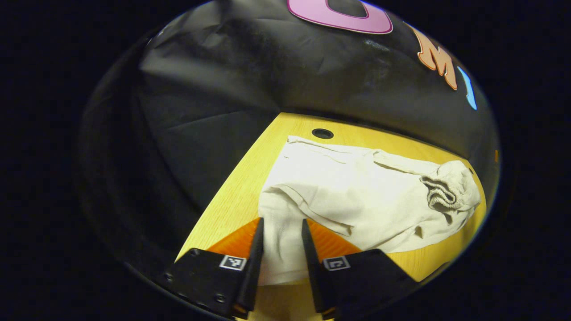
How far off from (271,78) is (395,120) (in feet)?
1.258

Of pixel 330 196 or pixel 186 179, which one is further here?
pixel 186 179

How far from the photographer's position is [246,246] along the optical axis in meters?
0.080

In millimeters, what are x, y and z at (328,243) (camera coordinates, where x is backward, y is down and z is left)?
(-83, 65, -30)

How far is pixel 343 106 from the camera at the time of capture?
1.133 ft

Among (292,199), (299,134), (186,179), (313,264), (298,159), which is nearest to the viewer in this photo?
(313,264)

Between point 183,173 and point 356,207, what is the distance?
0.546 metres

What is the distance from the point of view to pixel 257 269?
0.062 meters

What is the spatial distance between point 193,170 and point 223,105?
28.2 cm

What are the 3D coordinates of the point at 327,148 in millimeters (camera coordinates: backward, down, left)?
(-242, -28, -74)

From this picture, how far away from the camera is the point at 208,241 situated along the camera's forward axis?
0.123 metres

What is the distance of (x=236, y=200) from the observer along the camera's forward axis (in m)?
0.173

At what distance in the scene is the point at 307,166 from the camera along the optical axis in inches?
8.12

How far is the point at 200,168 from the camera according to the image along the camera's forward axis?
1.448 feet

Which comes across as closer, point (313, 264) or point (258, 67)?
point (313, 264)

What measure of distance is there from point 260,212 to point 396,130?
47.0 centimetres

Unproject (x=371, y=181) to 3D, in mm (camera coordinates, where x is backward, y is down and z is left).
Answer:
(-179, 32, -126)

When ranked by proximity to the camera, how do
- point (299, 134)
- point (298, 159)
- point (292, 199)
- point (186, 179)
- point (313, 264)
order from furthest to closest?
point (186, 179) → point (299, 134) → point (298, 159) → point (292, 199) → point (313, 264)

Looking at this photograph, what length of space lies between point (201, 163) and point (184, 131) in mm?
142

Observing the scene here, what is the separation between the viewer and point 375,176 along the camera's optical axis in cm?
18.6

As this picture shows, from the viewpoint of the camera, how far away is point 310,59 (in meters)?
0.257

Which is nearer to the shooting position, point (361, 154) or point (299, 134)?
point (361, 154)

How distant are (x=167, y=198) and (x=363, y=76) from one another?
0.764m
